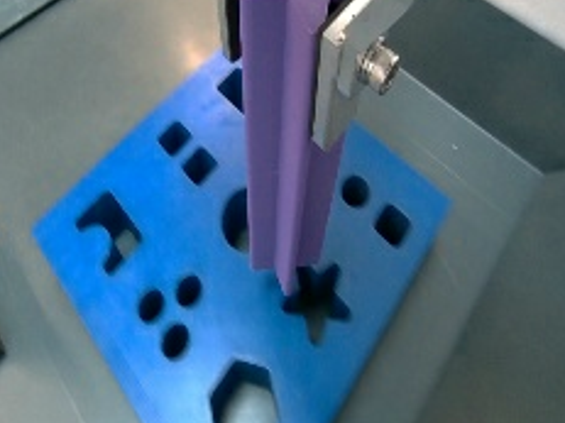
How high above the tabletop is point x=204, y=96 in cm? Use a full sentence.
Measured up from the tabletop, point x=204, y=96 is at 4.9cm.

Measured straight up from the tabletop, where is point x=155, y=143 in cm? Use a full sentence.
Relative to the tabletop, the height of point x=155, y=143 is 4.9cm.

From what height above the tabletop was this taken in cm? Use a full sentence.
The camera is 29.9cm above the tabletop.

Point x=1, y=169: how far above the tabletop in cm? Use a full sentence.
Relative to the tabletop, the height of point x=1, y=169 is 0.0cm.

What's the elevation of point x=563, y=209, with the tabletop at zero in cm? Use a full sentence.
Point x=563, y=209 is 3.3cm above the tabletop.

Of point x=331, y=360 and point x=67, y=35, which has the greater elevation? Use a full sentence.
Of point x=331, y=360 and point x=67, y=35, point x=331, y=360 is higher.

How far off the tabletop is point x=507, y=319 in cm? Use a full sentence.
Relative to the tabletop, the height of point x=507, y=319 is 2.8cm.

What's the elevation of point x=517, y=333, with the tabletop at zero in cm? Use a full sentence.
Measured up from the tabletop, point x=517, y=333 is at 3.8cm.

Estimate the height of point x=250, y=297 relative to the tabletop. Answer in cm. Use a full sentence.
Relative to the tabletop, the height of point x=250, y=297 is 5.0cm.

